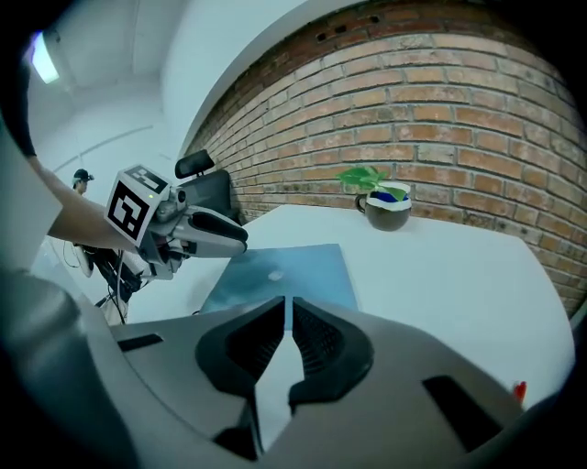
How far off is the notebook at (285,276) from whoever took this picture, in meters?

0.211

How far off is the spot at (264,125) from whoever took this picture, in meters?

0.585

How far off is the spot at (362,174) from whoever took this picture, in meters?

0.272

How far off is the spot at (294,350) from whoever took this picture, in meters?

0.118

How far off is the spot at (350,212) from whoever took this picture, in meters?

0.388

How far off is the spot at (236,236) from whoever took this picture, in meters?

0.220

